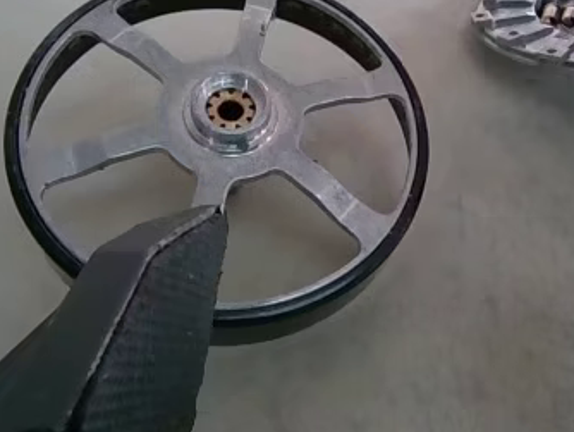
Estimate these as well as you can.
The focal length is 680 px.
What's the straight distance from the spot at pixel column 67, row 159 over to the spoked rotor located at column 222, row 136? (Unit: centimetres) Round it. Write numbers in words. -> Three centimetres.
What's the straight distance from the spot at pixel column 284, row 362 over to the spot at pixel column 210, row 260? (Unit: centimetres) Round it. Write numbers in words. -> Five centimetres.
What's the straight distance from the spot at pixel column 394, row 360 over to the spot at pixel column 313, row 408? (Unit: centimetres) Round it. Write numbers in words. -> Two centimetres.
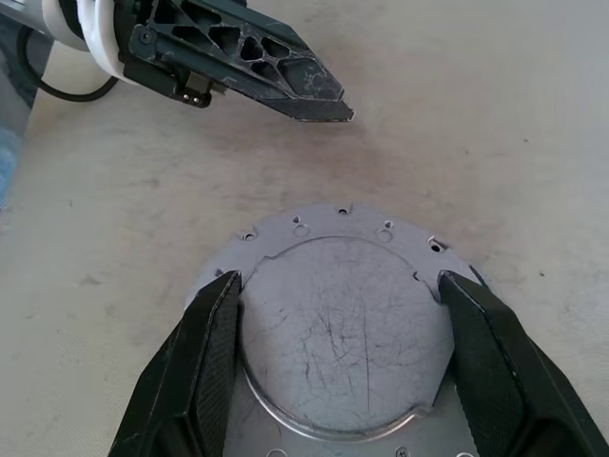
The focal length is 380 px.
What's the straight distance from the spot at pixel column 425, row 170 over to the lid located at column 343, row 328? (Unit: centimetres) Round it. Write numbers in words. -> Eight centimetres.
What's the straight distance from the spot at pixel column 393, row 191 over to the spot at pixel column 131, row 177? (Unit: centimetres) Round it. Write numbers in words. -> Twelve centimetres.
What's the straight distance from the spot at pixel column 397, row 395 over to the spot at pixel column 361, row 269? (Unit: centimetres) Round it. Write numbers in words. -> Three centimetres.
